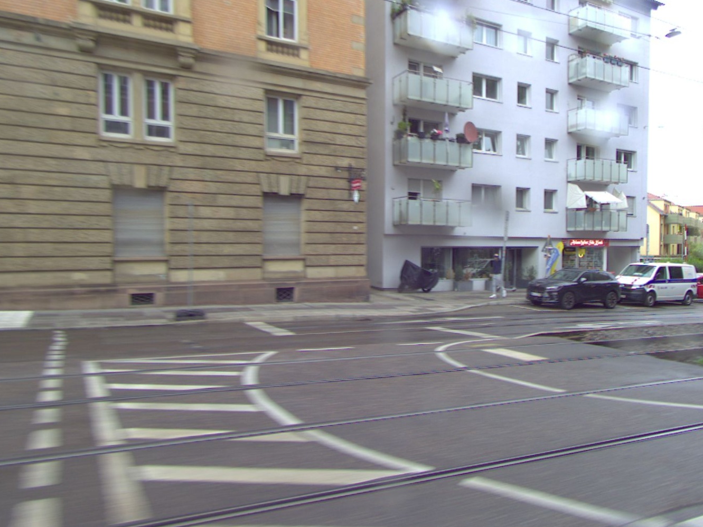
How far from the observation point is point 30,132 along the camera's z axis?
14.8m

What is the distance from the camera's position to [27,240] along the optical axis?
14.9m

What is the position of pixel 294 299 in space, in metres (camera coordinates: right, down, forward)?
(-1.88, 1.17, 17.74)

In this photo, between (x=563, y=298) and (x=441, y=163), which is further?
(x=441, y=163)

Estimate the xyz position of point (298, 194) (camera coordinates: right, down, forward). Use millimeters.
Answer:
(-1851, -2339, 18532)

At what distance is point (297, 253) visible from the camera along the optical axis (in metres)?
18.4

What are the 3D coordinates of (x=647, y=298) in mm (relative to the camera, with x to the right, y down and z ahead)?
(13556, 1532, 22913)

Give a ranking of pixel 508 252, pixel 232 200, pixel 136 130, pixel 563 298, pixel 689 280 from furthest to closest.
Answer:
pixel 508 252 → pixel 689 280 → pixel 563 298 → pixel 232 200 → pixel 136 130

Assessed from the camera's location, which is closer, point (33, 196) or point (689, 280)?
point (33, 196)

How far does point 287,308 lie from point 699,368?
35.5 ft

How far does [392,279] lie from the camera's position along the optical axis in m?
24.5

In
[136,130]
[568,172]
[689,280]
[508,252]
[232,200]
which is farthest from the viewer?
[508,252]

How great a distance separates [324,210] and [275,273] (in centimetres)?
276

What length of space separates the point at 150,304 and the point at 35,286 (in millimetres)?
2939

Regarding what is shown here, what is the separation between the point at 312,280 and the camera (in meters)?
18.5

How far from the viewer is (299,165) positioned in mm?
18224

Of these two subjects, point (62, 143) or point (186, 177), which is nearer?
point (62, 143)

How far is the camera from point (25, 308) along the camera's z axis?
14.5 m

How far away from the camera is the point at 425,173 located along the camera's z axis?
81.6 feet

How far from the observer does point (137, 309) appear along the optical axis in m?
14.9

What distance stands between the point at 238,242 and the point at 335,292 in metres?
3.83

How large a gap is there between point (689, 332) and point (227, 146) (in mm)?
14239

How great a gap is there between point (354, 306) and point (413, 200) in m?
7.99
